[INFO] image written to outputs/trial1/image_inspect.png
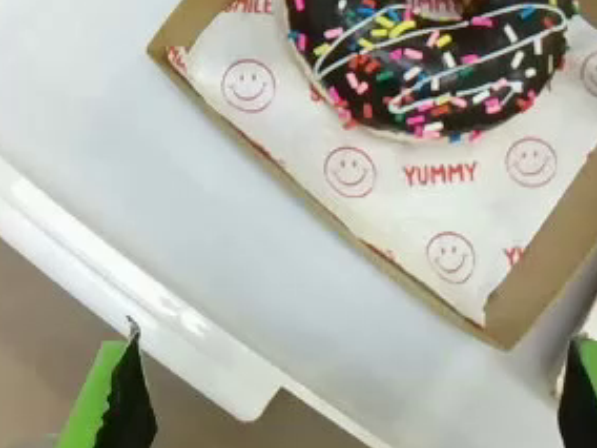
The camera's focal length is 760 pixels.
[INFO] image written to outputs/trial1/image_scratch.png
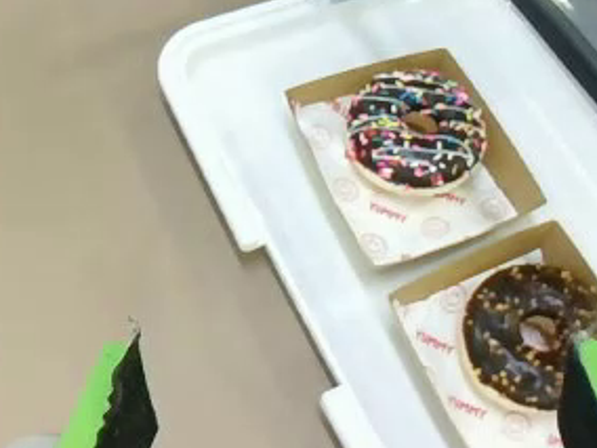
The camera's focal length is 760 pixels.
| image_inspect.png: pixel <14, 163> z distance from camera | 23.4 centimetres |
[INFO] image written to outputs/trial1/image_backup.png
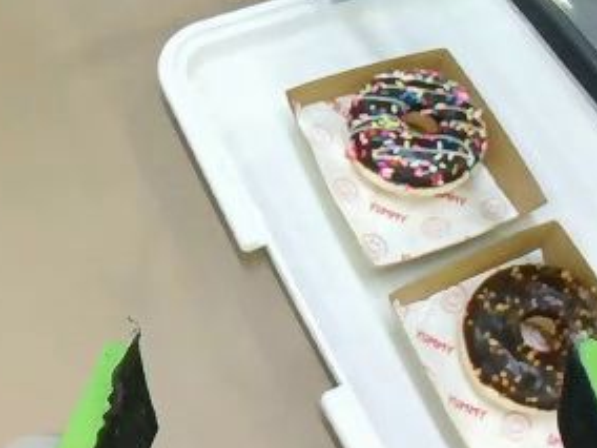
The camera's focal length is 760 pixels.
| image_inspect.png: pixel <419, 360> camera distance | 24.5 centimetres |
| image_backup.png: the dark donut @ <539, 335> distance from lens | 43.6 centimetres |
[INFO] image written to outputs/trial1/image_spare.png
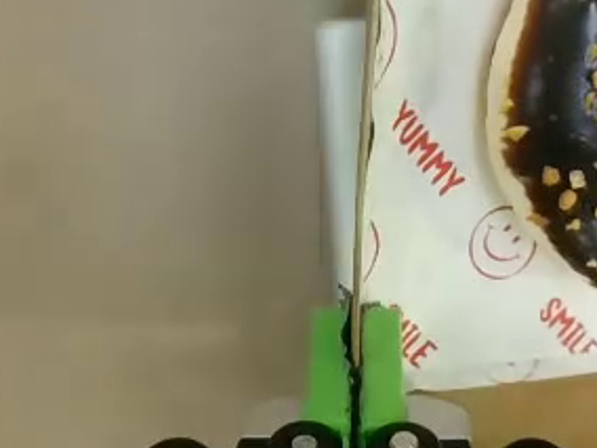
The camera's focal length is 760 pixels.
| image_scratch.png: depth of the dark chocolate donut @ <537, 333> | 43.6 centimetres |
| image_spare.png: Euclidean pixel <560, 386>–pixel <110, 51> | 16.8 centimetres |
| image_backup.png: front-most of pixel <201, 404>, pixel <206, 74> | Pixel <201, 404> |
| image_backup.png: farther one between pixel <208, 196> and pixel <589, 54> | Pixel <208, 196> |
